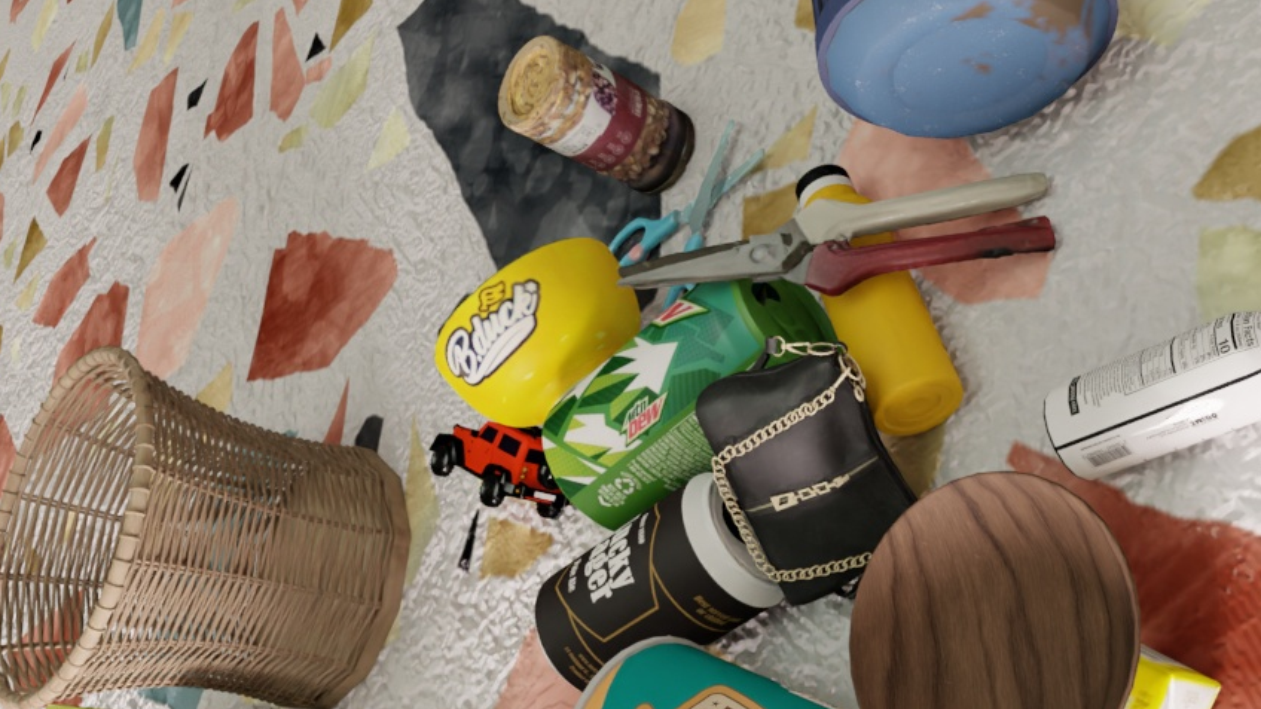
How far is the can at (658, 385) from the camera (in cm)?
68.3
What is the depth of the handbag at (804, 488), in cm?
60.3
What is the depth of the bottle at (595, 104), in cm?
78.6
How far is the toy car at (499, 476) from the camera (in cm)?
80.8
